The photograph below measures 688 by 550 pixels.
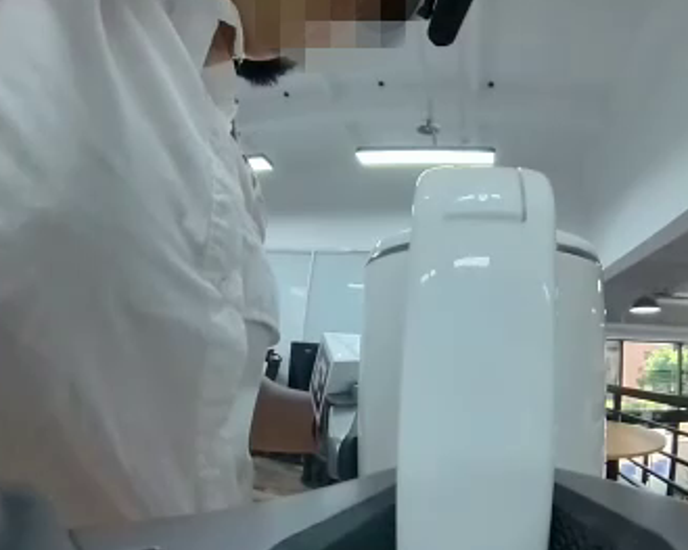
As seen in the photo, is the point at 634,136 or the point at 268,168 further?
the point at 268,168

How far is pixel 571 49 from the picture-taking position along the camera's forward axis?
2.059 metres

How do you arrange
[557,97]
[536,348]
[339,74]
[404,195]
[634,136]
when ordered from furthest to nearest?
1. [404,195]
2. [339,74]
3. [557,97]
4. [634,136]
5. [536,348]

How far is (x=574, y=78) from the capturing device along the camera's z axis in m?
2.304

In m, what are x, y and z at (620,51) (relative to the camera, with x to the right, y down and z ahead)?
(2.153, -2.135, 1.823)

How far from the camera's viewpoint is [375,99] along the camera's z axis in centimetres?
350.0

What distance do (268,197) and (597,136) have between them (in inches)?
180.78

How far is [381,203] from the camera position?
14.223 ft

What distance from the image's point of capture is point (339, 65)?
3.218 meters

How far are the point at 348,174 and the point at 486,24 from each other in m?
2.730

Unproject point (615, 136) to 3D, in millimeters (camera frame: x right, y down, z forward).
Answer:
(2614, -1575, 2370)

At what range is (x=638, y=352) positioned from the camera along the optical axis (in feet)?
13.242

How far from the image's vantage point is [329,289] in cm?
440.4

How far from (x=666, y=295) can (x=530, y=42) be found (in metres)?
5.550

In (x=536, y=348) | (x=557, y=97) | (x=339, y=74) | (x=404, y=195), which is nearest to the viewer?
(x=536, y=348)

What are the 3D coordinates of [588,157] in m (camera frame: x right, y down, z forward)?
(2.818, -1.573, 3.025)

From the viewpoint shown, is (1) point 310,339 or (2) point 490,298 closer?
(2) point 490,298

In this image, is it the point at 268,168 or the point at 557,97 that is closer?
the point at 557,97

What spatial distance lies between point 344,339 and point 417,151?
2.827 m

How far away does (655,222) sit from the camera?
159.1cm

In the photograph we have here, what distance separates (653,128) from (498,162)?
209.7cm

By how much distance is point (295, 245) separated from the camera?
4770mm

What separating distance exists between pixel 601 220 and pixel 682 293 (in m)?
3.855
